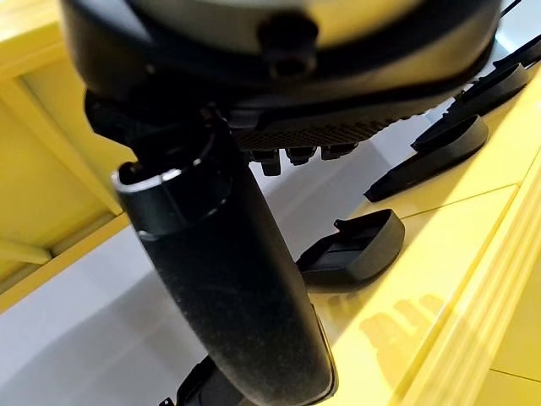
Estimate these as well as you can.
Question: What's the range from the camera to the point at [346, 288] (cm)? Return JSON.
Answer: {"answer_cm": 34.7}

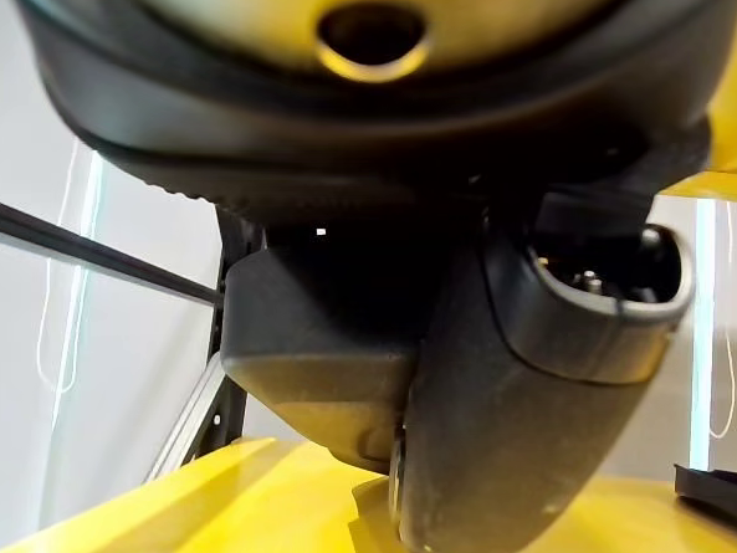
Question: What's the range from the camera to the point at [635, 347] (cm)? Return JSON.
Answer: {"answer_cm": 4.8}

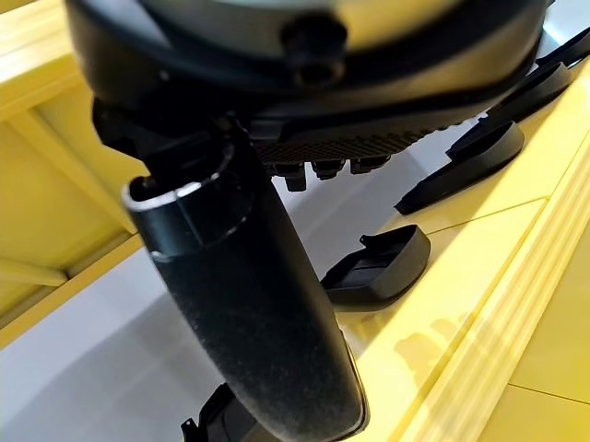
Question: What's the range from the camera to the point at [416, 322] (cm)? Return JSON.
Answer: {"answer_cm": 28.5}

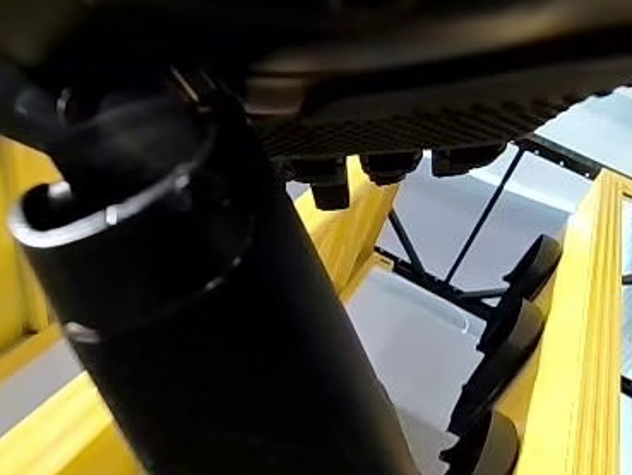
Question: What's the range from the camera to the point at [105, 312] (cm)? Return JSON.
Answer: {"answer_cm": 5.2}

